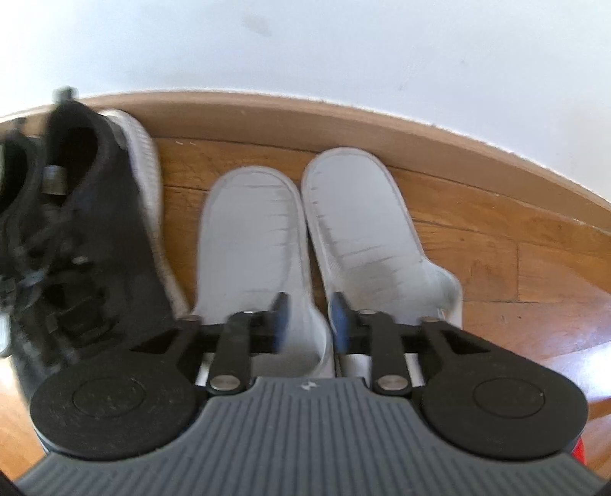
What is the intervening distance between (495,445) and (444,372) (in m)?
0.03

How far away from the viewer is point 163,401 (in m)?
0.05

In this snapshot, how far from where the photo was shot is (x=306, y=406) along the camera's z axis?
52mm

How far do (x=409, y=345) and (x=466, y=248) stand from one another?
17.9 centimetres

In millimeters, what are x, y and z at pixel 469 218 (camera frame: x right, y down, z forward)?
(144, -25, 234)

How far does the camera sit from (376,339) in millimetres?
81

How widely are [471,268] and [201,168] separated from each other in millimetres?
252

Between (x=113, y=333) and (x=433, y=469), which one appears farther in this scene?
(x=113, y=333)

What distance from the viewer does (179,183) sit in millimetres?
228

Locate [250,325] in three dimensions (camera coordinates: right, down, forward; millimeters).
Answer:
(-21, 27, 92)

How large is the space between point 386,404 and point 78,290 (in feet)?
0.63

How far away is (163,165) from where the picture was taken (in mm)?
229

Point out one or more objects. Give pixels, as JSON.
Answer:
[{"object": "wooden baseboard", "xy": [344, 126]}, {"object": "black sneaker", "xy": [95, 214]}]

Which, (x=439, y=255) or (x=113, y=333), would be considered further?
(x=439, y=255)

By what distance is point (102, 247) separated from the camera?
152mm

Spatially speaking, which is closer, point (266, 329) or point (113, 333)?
point (266, 329)

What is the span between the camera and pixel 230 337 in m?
0.08

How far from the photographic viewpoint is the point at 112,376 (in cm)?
5.2
